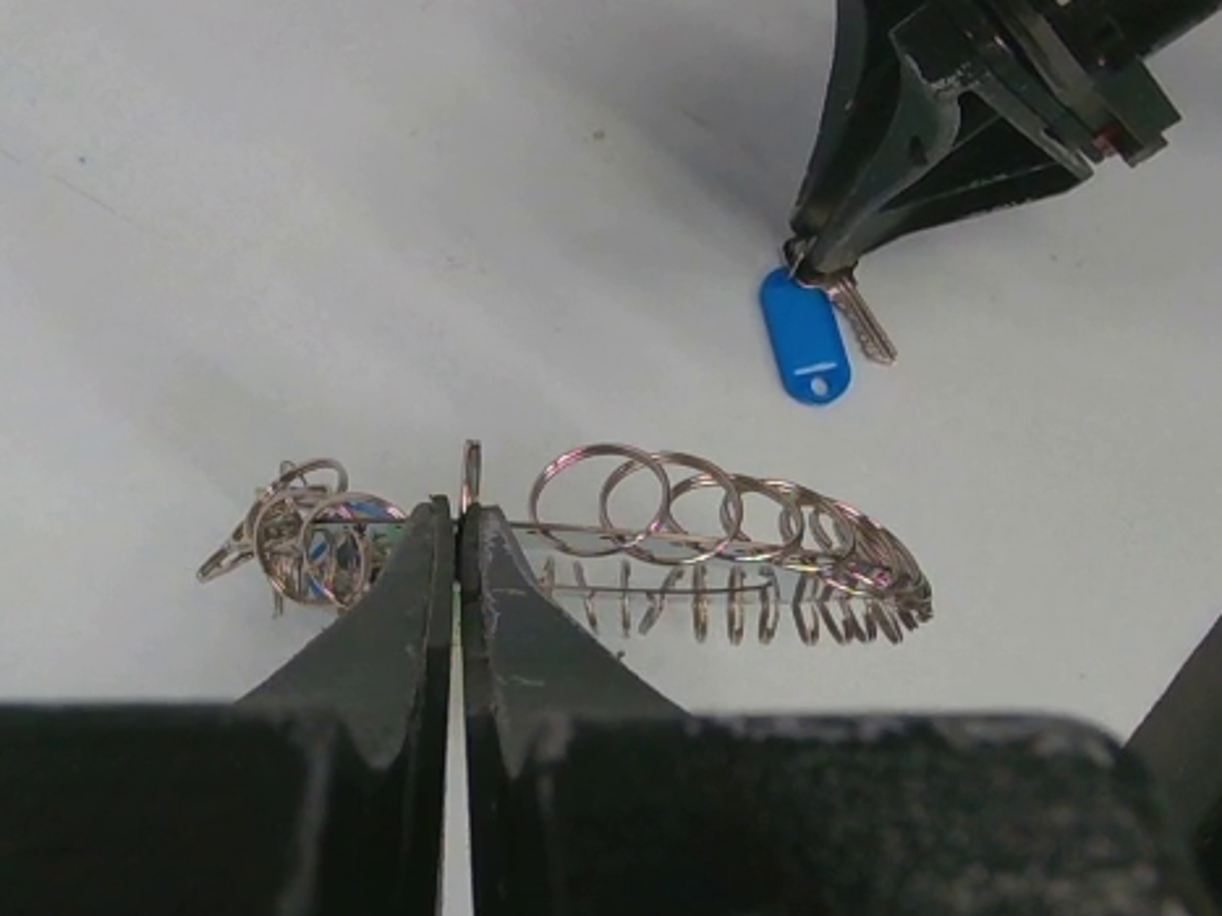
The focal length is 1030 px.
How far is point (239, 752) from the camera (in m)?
0.034
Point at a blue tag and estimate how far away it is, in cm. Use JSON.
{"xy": [807, 338], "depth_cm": 33.6}
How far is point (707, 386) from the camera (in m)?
0.339
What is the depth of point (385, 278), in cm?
37.0
